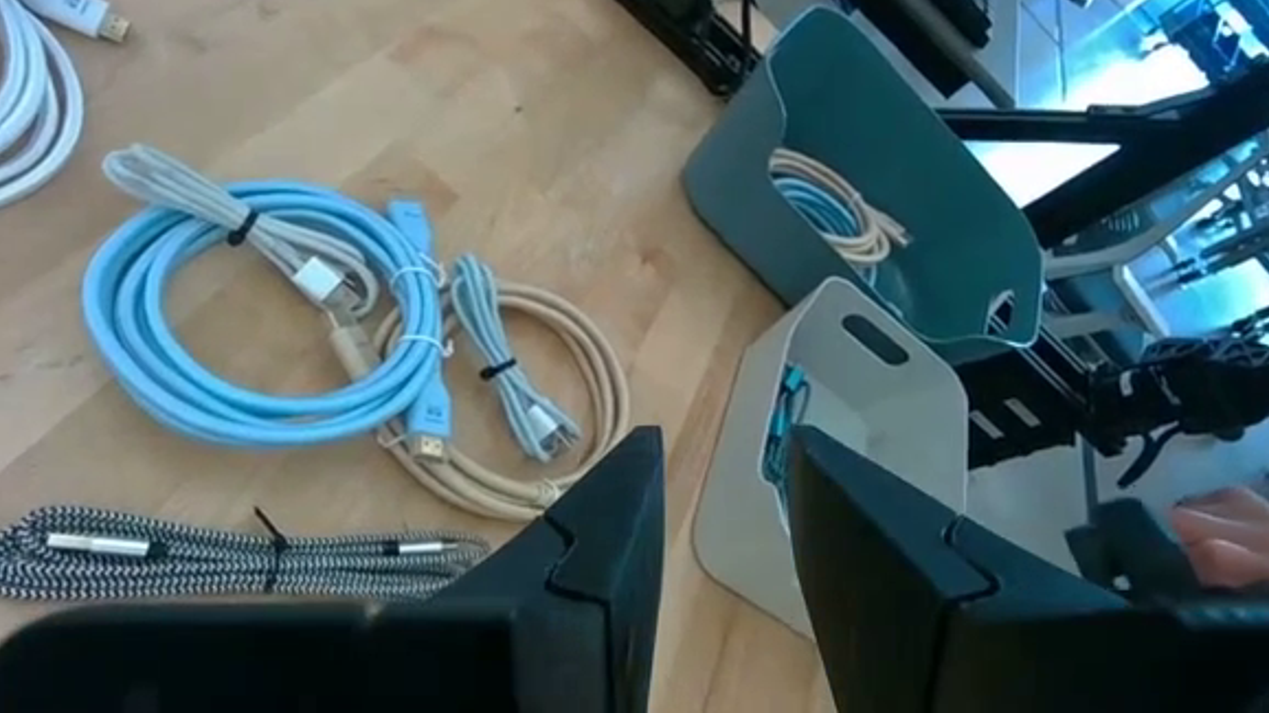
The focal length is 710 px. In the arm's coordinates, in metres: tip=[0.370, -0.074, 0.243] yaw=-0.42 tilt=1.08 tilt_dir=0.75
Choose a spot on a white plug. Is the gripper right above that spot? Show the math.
White plug: pixel (58, 1)
Where the gripper would land: (307, 662)
Error right in the picture: about -0.180 m
Error up in the picture: about 0.254 m
Picture right, in the arm's axes = (cos(yaw), sin(yaw)) = (cos(-0.42), sin(-0.42)) = (0.913, -0.408)
Picture up, in the arm's axes = (-sin(yaw), cos(yaw)) = (0.408, 0.913)
Move = error right * picture right + error up * picture up = -0.180 * (0.913, -0.408) + 0.254 * (0.408, 0.913) = (-0.061, 0.305) m
Goal = tip + move = (0.370, -0.074) + (-0.061, 0.305) = (0.309, 0.231) m
Length of the move = sqrt((-0.061)^2 + 0.305^2) = 0.311 m
Lined up (within 0.02 m)? 0.311 >= 0.02, so no
